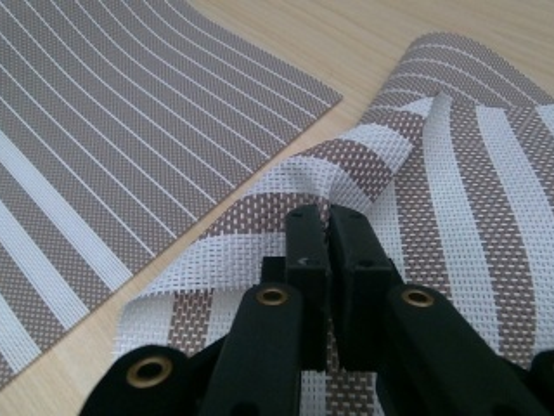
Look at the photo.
range to the surface at <355, 325>: 74 mm
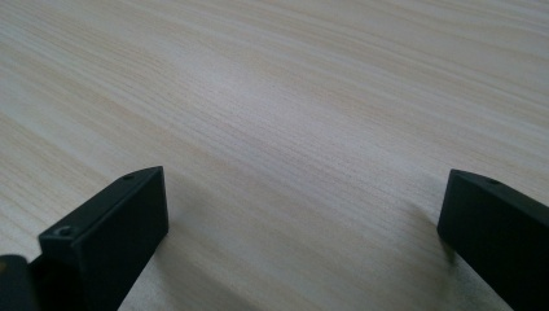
range to the surface at <412, 16>: 146 mm
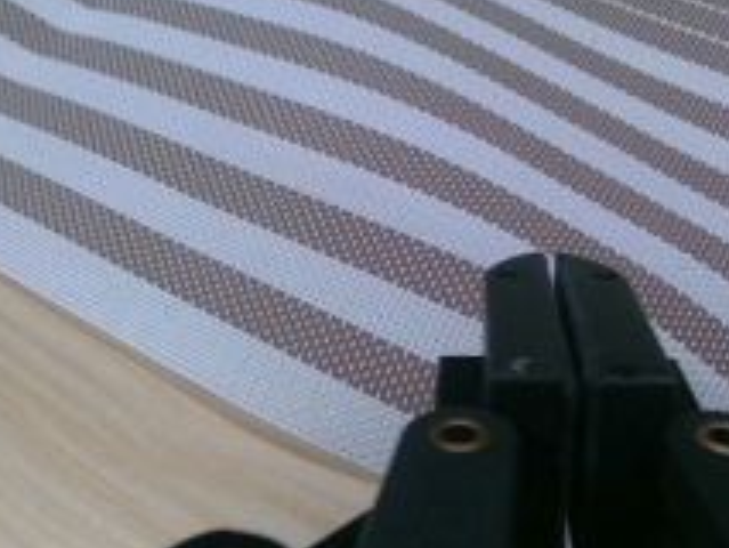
range to the surface at <217, 214>: 199 mm
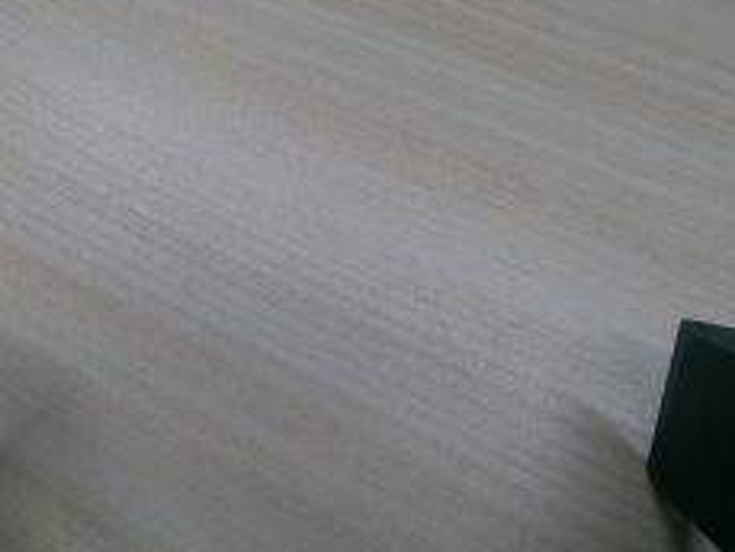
range to the surface at <489, 550>: 95 mm
